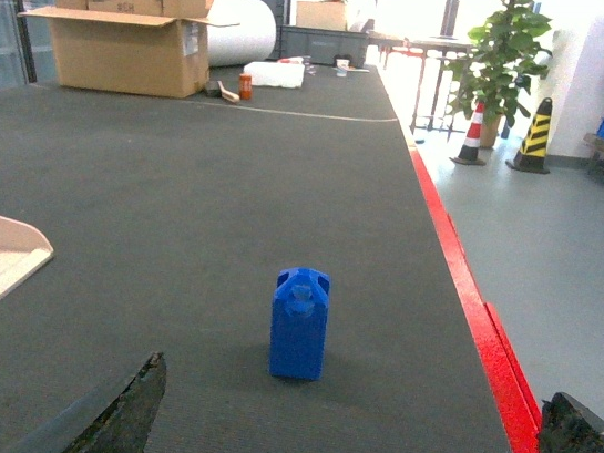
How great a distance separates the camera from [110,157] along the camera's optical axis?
0.86 metres

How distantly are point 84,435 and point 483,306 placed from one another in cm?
46.8

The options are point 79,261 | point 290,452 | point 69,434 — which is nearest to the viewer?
point 69,434

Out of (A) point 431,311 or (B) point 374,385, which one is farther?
(A) point 431,311

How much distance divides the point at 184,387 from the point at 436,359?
22.9 cm

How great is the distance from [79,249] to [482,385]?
479mm

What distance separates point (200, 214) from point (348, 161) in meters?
0.41

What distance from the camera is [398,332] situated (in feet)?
1.48

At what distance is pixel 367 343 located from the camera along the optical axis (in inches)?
16.86

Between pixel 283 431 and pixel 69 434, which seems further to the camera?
pixel 283 431

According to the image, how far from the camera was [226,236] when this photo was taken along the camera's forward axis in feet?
2.07

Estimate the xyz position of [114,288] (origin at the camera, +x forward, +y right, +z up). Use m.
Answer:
(0.484, -0.205, -0.068)

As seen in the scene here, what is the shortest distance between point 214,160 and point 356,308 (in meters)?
0.53

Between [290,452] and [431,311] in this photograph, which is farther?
[431,311]

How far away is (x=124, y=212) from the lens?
0.67m

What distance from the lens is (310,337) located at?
12.56 inches

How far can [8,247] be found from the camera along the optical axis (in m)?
0.51

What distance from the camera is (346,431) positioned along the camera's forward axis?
32.7 centimetres

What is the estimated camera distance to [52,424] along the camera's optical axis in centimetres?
7.3

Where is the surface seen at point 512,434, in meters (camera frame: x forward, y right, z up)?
(0.309, 0.150, -0.149)

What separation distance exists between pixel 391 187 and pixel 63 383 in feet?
2.21

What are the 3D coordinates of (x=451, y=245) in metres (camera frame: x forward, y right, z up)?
(0.623, 0.211, -0.027)

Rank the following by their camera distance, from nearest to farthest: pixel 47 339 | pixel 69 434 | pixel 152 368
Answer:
pixel 69 434 → pixel 152 368 → pixel 47 339
